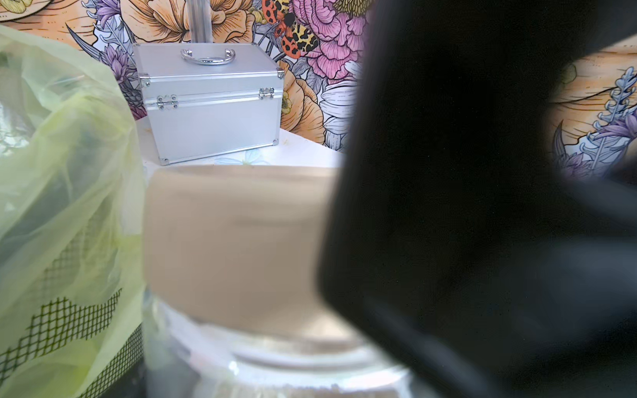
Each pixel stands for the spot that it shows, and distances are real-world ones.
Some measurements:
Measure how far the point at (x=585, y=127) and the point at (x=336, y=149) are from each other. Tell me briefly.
Straight line: 48.2 cm.
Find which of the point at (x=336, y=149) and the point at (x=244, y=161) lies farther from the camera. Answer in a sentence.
The farther one is the point at (x=336, y=149).
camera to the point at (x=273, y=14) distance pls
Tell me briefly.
About 58.2 cm.
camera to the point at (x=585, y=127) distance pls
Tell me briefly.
Depth: 49.3 cm.
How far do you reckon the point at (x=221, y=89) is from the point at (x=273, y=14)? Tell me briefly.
25.0 cm or so.
